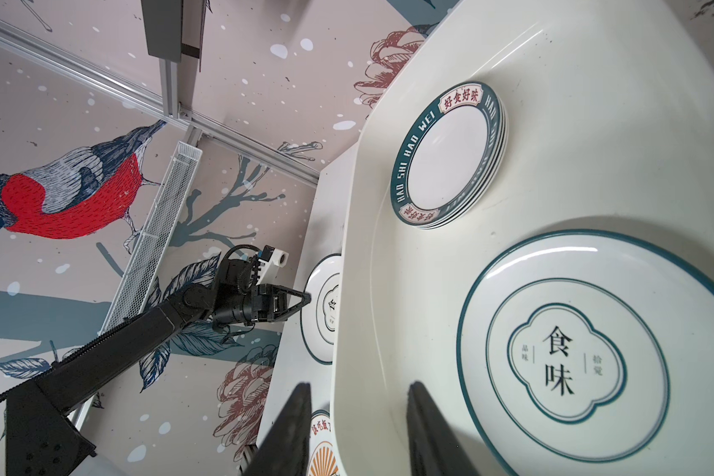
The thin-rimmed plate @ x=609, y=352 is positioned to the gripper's right.
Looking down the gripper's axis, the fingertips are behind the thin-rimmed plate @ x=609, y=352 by seven centimetres.
